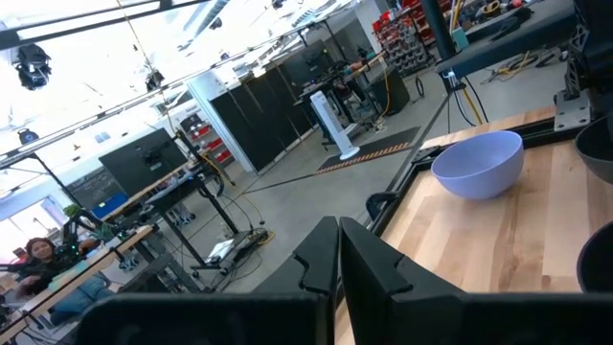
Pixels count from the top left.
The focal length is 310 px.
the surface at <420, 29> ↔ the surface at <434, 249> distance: 506.4 cm
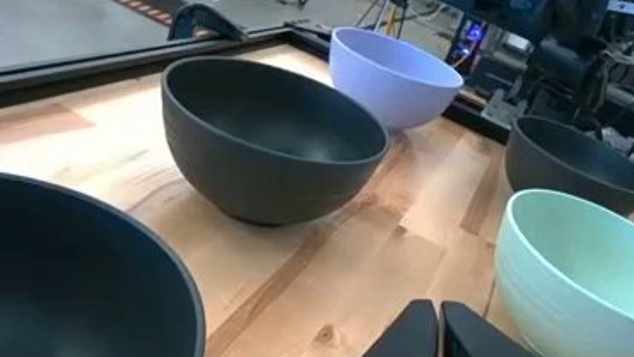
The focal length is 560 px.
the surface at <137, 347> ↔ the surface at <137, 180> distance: 18.2 cm
